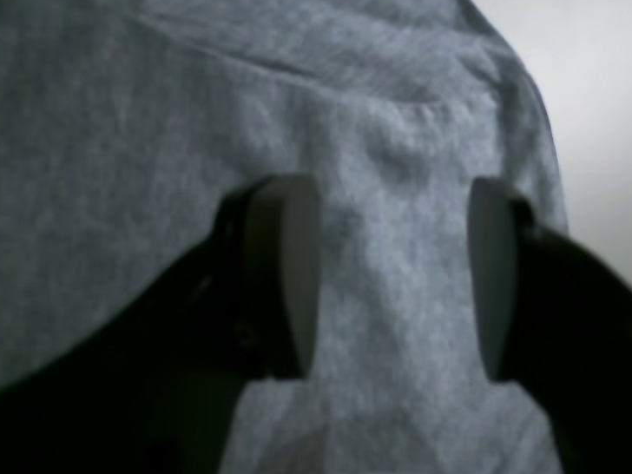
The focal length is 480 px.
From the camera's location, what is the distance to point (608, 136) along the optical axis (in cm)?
21.2

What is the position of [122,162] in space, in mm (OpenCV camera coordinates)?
(-62, -24, 168)

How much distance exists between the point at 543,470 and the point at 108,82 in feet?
0.736

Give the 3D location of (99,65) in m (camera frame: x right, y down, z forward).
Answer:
(-0.070, -0.056, 0.171)

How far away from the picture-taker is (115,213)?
166mm

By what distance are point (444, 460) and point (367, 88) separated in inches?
5.95

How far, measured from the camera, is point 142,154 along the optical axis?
0.558 feet

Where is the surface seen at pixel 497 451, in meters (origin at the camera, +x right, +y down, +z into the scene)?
(0.075, 0.089, 0.185)

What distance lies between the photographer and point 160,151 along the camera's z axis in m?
0.171

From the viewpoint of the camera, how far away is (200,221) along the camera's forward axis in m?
0.171

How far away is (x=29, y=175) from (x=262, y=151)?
0.233 ft

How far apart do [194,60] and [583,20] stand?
182 millimetres

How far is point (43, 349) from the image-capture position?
0.526 feet

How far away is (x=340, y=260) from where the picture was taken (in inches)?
7.04

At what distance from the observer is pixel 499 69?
204 mm

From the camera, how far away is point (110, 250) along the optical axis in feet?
0.540

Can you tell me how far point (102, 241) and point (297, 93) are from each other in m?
0.085

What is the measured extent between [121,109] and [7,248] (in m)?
0.055
